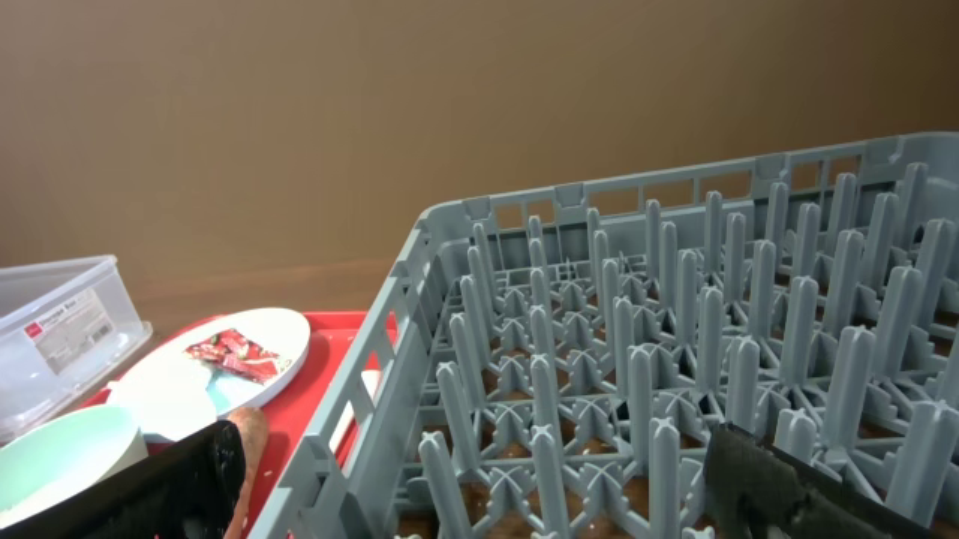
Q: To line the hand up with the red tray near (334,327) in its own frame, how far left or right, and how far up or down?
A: 150 millimetres to the left and 198 millimetres down
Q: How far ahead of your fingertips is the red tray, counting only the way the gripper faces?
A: 367 millimetres
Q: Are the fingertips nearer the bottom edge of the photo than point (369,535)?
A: no
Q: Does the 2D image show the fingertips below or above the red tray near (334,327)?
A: below
